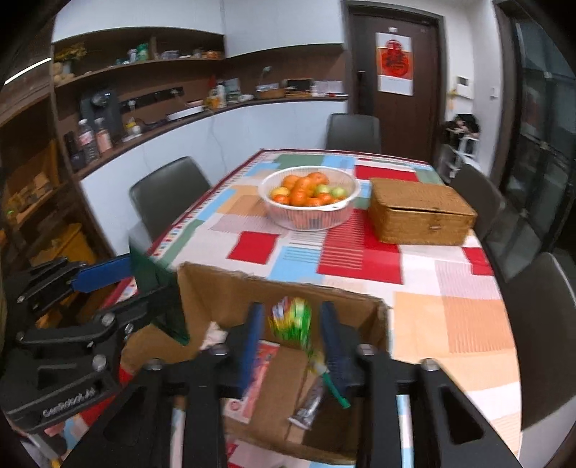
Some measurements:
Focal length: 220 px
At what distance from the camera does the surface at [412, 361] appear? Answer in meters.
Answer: 0.262 m.
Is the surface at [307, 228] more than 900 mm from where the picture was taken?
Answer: no
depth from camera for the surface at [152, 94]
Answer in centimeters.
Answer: Close to 109.3 cm.
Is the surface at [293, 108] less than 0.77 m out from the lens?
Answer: no
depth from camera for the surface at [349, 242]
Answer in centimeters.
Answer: The surface at [349, 242] sits about 47.4 cm away.
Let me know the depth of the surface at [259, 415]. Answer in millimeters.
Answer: 221 mm, roughly.
